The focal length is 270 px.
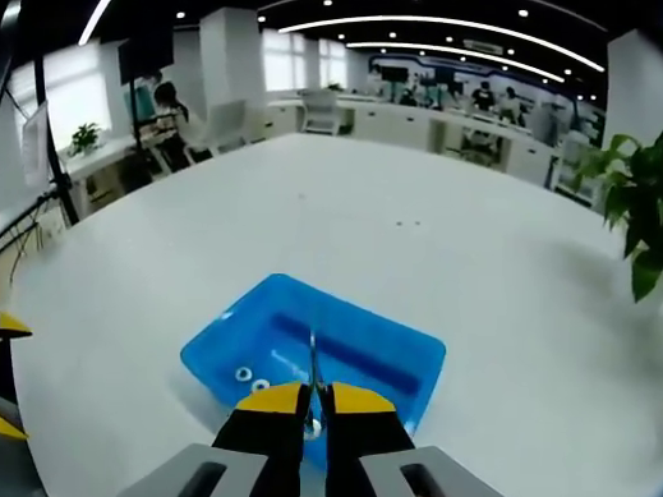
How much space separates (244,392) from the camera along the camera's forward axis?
196mm

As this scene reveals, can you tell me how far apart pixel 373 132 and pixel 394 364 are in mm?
2632

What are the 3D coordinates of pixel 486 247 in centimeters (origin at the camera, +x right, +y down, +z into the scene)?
(25.0, -0.3, 38.6)

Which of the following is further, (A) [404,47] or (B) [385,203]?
(A) [404,47]

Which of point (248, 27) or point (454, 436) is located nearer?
point (454, 436)

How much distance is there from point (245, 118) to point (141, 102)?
3.503 ft

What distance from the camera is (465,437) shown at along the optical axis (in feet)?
0.523

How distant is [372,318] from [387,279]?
0.124 meters

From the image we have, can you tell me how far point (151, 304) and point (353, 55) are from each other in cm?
699.1

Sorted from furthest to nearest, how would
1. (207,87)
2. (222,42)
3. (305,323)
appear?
(207,87) > (222,42) > (305,323)

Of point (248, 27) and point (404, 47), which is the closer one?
point (248, 27)

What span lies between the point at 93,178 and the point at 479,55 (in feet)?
22.784

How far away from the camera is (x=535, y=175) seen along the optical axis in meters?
1.799

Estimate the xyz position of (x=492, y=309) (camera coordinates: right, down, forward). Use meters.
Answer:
(0.193, 0.072, 0.277)

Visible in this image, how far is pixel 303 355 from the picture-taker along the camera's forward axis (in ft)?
0.756

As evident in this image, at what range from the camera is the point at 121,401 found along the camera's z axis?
164 millimetres

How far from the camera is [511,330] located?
249mm

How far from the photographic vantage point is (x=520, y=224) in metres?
0.458

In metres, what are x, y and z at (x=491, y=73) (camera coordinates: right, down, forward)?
(3.202, -3.418, 3.791)

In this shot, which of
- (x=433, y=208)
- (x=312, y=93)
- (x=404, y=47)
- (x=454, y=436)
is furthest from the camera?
(x=404, y=47)

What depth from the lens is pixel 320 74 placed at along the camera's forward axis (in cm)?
542.4

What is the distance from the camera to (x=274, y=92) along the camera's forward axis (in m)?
4.818

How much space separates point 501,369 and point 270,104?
11.697 feet
